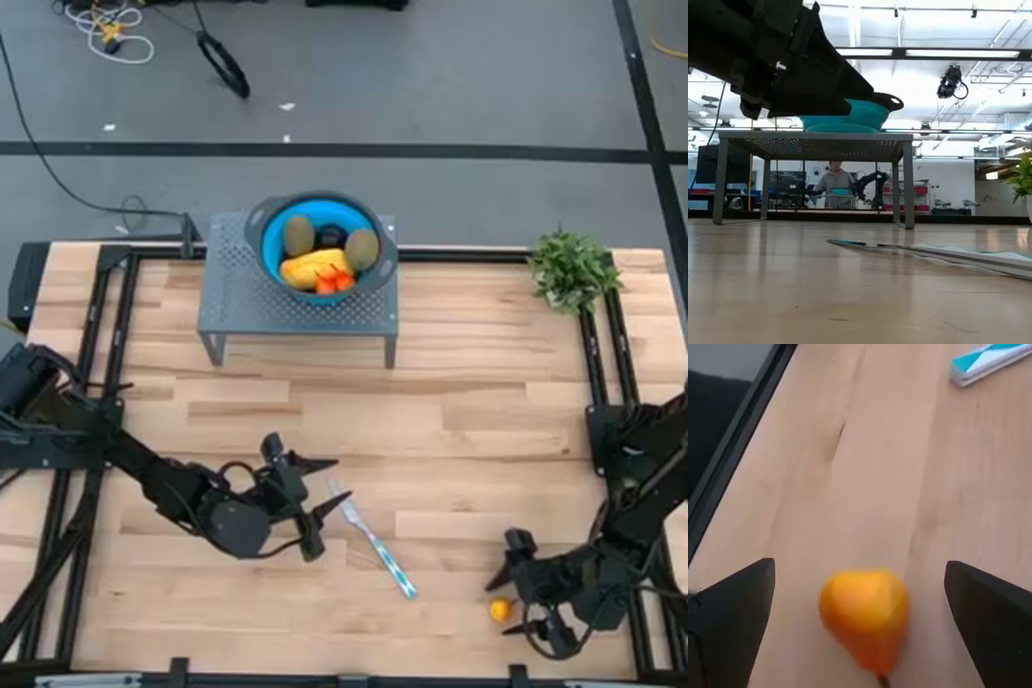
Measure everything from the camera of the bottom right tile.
Sideways and up-down adjustment to point the claw at the small orange fruit located at (865, 611), in mm?
Answer:
1 mm to the left, 7 mm down
Compute the depth of the small orange fruit located at (865, 611) in camera coordinates. (Unit: mm)
Answer:
99 mm
